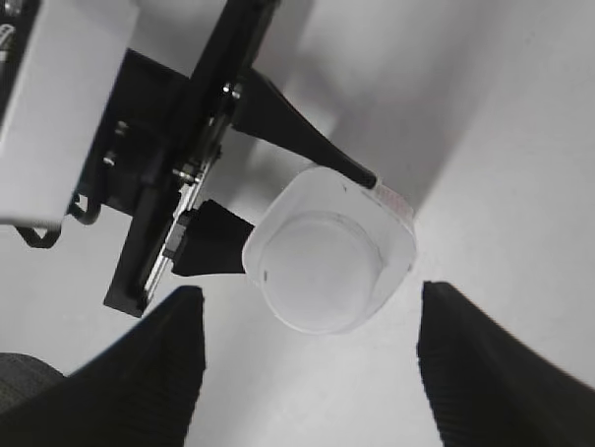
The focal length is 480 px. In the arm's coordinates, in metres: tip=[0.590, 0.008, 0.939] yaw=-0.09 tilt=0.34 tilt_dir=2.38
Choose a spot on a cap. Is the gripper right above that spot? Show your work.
Cap: pixel (317, 275)
Spot straight below the gripper: (338, 278)
Offset right in the image ≈ -0.007 m
Offset up in the image ≈ 0.000 m
Image right, in the arm's axes = (cos(yaw), sin(yaw)) = (cos(-0.09), sin(-0.09)) = (0.996, -0.090)
Image up, in the arm's axes = (-sin(yaw), cos(yaw)) = (0.090, 0.996)
Move = offset right × image right + offset up × image up = -0.007 × (0.996, -0.090) + 0.000 × (0.090, 0.996) = (-0.007, 0.001) m
Target = tip + move = (0.590, 0.008) + (-0.007, 0.001) = (0.583, 0.009) m
Distance to move = √((-0.007)² + 0.001²) = 0.007 m
Lined up (within 0.02 m)? 0.007 < 0.02, so yes
